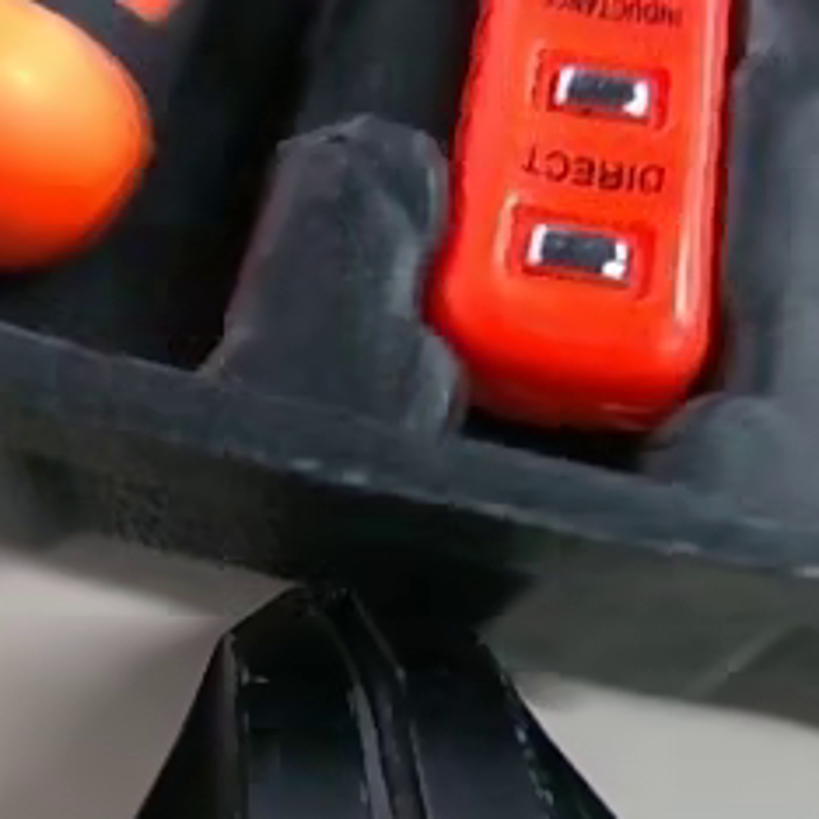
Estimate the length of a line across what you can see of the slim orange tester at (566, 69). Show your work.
True size: about 1.9 cm
Opposite edges: (473, 64), (721, 78)
Size in the image = sqrt((721 - 473)^2 + (78 - 64)^2) = 248 px
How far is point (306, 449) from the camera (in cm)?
7.8
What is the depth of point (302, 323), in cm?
8.8
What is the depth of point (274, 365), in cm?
8.7
